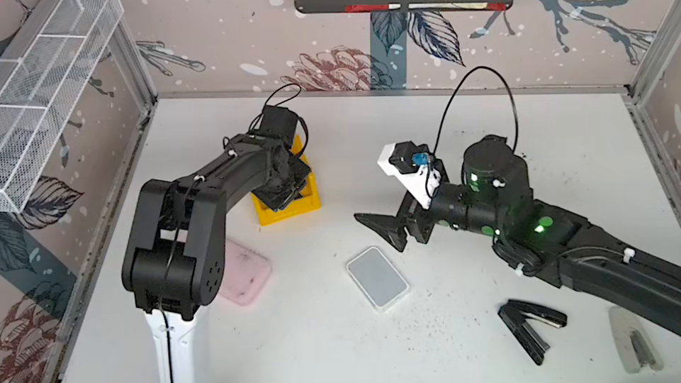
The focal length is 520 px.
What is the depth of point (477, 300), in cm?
90.8
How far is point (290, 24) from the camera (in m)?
1.14
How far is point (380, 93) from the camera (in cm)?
126.9
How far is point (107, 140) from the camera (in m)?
1.17
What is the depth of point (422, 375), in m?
0.84
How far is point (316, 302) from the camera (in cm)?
91.5
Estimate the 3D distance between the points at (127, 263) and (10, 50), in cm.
47.2
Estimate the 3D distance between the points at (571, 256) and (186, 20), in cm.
91.1
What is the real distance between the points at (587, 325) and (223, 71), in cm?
92.9
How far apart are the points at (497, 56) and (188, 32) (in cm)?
70.6
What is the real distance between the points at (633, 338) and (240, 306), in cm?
65.9
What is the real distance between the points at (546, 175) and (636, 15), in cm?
39.8
